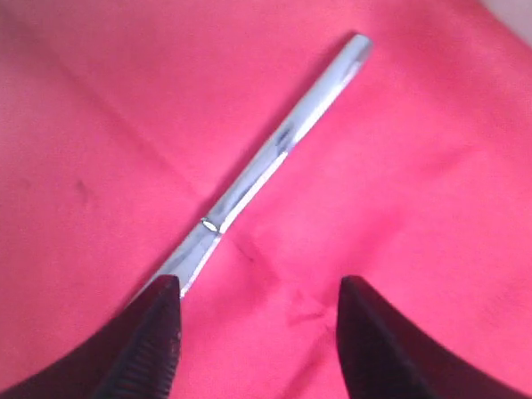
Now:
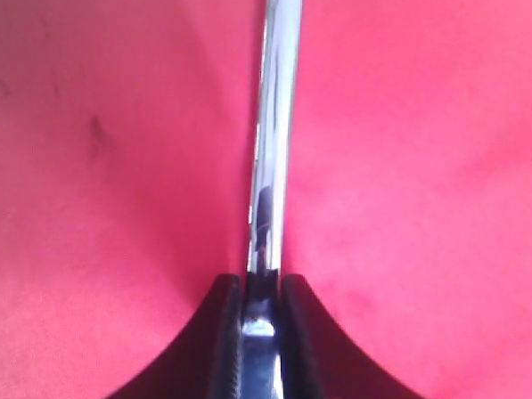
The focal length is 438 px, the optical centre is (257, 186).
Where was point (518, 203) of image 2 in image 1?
[342, 147]
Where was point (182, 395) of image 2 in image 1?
on the gripper
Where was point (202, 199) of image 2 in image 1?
[153, 212]
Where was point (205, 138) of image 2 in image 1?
[144, 177]
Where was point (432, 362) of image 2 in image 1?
[321, 263]
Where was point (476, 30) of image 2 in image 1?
[280, 54]
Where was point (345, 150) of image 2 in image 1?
[226, 154]
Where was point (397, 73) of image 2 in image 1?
[241, 97]
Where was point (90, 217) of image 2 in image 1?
[96, 244]
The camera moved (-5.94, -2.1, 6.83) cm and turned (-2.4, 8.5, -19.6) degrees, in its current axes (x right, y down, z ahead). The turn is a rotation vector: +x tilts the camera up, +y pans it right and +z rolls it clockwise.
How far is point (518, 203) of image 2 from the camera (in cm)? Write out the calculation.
Same point in image 1: (342, 147)
Lens distortion: small
With the camera's turn undone = (342, 147) rotated by (2.4, -8.5, 19.6) degrees = (288, 149)
Parallax in x = 288 − 518 = -230 px
Pixels from centre = 288 − 257 = 31 px
Depth = (focal length × move right − pixels from centre × move ahead) / parallax = (438 × (-5.94) − 31 × 6.83) / (-230) = (-2601.72 − 211.73) / (-230) = -2813.45 / (-230) = 12.2 cm
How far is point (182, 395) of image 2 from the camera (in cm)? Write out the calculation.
Same point in image 1: it moves with the camera, so can't triangulate
Estimated depth ≈ 6.5 cm
